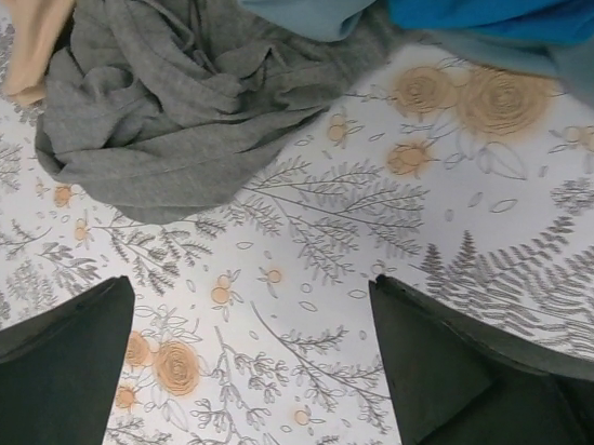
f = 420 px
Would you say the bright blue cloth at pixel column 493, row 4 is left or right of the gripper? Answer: right
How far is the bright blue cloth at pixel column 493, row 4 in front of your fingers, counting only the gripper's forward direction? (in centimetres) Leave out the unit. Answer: 10.7
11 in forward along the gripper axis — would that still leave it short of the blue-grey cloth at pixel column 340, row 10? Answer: no
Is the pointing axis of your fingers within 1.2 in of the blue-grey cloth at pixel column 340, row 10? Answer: no
